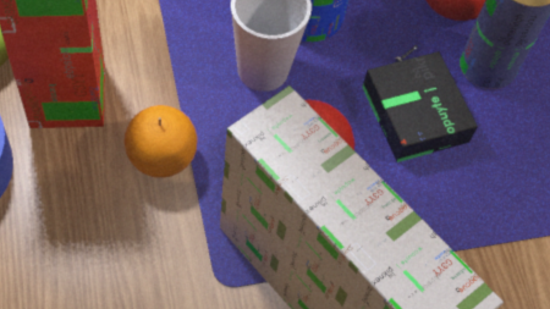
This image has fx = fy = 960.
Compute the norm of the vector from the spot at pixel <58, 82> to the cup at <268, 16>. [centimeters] 20.3
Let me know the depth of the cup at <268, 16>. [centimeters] 87.3
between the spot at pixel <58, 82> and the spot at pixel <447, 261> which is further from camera spot at pixel <58, 82>
